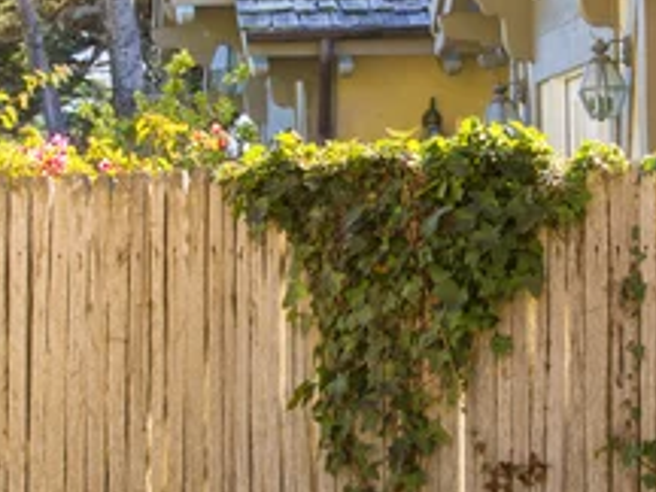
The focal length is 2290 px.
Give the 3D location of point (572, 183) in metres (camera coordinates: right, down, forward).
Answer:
(0.71, -0.18, 6.67)

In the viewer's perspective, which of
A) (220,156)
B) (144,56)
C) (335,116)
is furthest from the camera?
(144,56)

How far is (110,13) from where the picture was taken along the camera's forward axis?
2998cm

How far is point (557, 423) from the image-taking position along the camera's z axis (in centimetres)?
679

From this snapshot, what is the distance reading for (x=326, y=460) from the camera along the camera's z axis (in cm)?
696

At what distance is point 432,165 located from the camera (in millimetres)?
6762

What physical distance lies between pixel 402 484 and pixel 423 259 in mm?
685

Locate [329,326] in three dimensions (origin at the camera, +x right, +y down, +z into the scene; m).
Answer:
(0.01, 0.24, 6.91)

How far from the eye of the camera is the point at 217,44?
21.0 metres

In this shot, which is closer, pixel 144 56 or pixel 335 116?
pixel 335 116

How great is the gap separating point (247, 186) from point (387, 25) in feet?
36.1

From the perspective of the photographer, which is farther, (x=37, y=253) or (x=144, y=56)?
(x=144, y=56)

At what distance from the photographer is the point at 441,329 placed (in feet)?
22.3

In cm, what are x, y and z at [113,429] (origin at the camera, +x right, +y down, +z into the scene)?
(-66, 57, 718)

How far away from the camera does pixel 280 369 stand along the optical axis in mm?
7058

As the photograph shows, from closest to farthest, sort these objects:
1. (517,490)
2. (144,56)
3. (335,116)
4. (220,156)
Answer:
(517,490) < (220,156) < (335,116) < (144,56)

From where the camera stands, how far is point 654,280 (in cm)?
671

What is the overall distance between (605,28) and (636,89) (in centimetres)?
65

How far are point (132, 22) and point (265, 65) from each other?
39.5 feet

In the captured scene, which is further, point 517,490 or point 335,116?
point 335,116

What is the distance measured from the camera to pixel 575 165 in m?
6.67

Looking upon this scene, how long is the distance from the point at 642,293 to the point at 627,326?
12 cm

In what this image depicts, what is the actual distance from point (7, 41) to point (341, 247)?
83.2 ft
